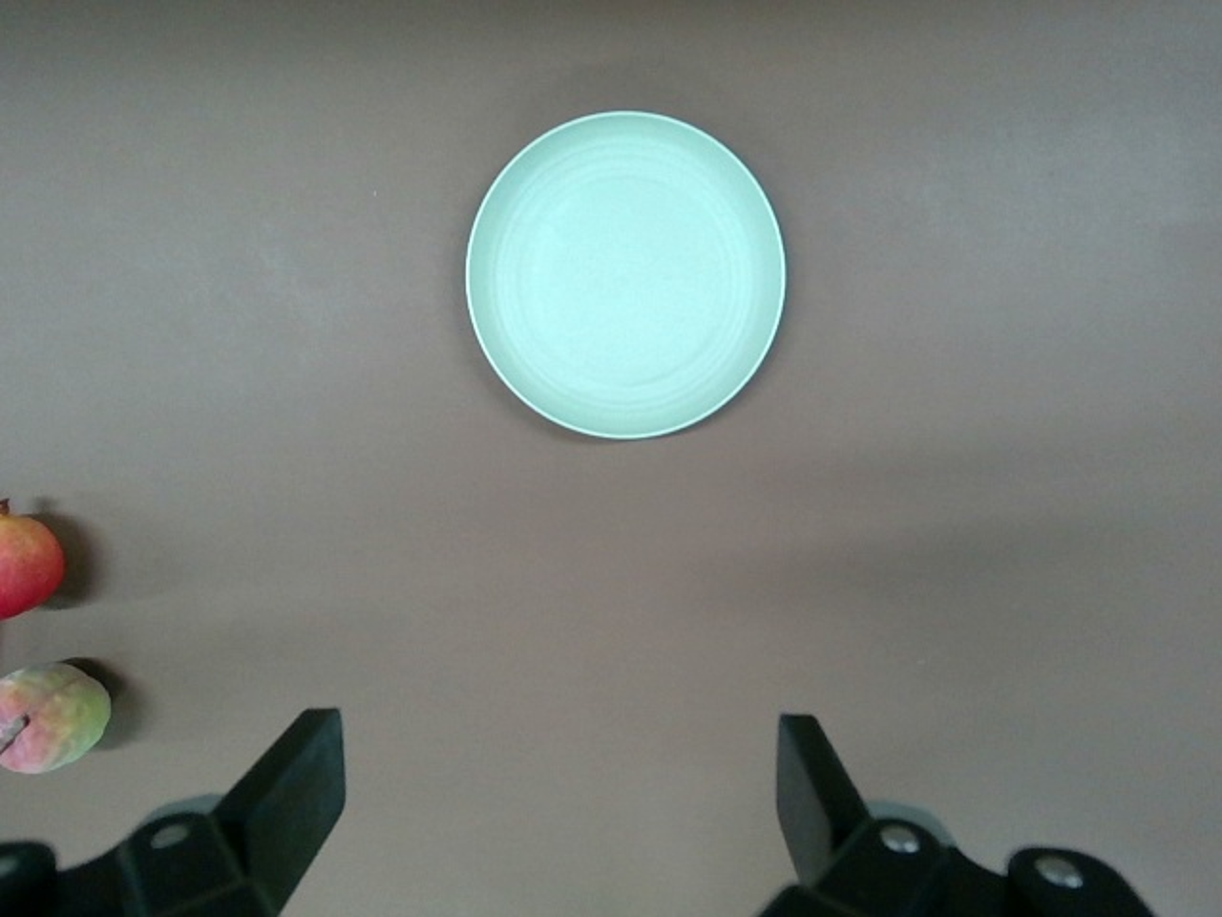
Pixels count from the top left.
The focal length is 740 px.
> What does the green plate measure across?
23.0 cm
